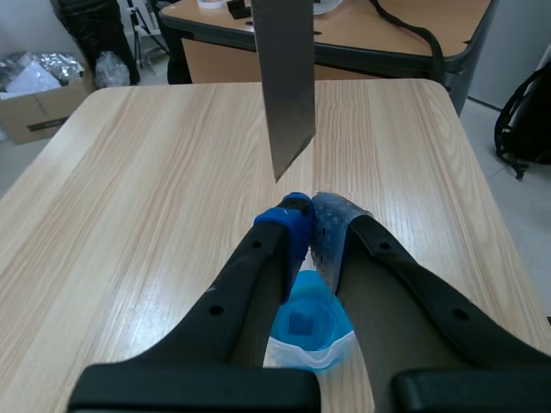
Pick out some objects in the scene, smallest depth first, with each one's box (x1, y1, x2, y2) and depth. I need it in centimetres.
black strap: [370, 0, 445, 85], 56.6 cm
black bag: [494, 62, 551, 180], 130.3 cm
cardboard box: [0, 70, 96, 144], 177.3 cm
black bag: [50, 0, 139, 85], 189.9 cm
clear plastic bag: [96, 51, 130, 89], 197.1 cm
black tripod: [127, 0, 170, 69], 204.8 cm

